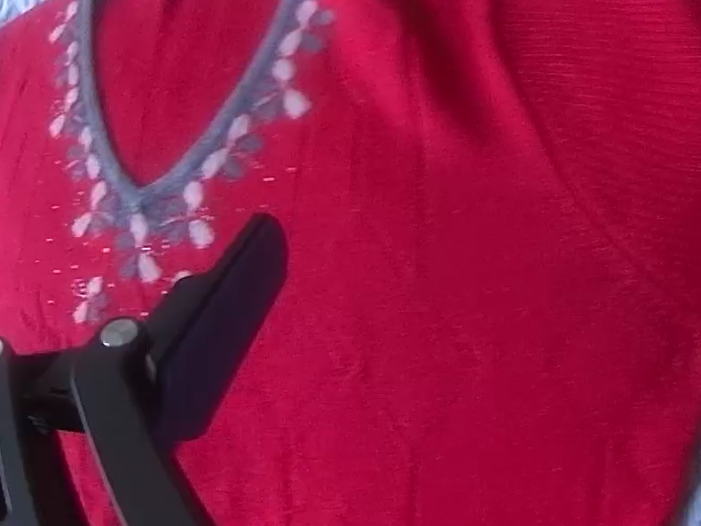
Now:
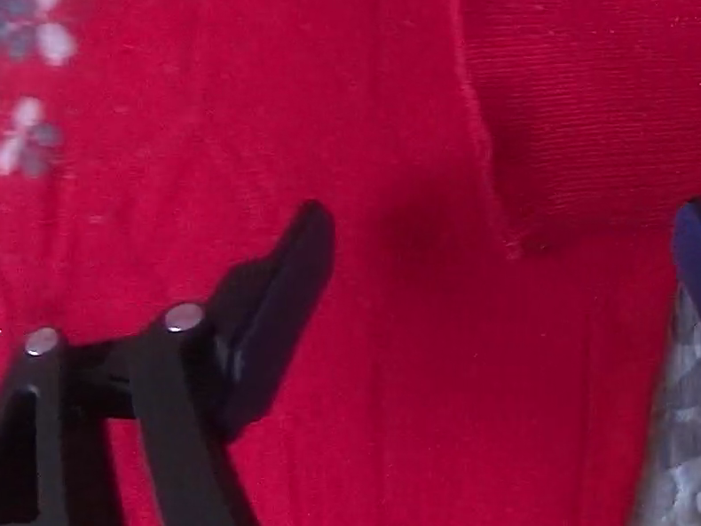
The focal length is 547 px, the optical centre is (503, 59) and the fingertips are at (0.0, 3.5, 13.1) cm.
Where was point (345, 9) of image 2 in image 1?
[401, 208]
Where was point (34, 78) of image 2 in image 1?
[186, 257]
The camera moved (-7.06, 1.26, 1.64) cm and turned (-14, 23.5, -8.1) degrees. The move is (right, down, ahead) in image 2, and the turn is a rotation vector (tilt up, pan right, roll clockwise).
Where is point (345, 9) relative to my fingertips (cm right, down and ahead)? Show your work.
In image 1: (401, 208)
Lens distortion: small
Corrected for the turn = (401, 208) rotated by (14, -23.5, 8.1) degrees = (127, 48)
Shift in x = 127 - 345 = -218 px
Pixels from centre = 127 - 503 = -376 px
Depth = (focal length · move right - pixels from centre · move ahead) / shift = (547 · (-7.06) - (-376) · 1.64) / (-218) = (-3861.82 - (-616.64)) / (-218) = -3245.18 / (-218) = 14.9 cm
Right of the camera ≈ -4.5 cm
Down from the camera ≈ -1.4 cm
Offset = (right, down, depth) - fingertips = (-4.5, -1.4, 14.9) - (0.0, 3.5, 13.1) = (-4.5, -4.9, 1.8) cm
Between the fingers? no
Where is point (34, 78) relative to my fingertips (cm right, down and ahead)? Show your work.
In image 1: (186, 257)
Lens distortion: too large to triangulate
Depth by eye ≈ 11.4 cm
Right of the camera ≈ -13.6 cm
Down from the camera ≈ 0.6 cm
Offset = (right, down, depth) - fingertips = (-13.6, 0.6, 11.4) - (0.0, 3.5, 13.1) = (-13.6, -2.9, -1.7) cm
Between the fingers? no
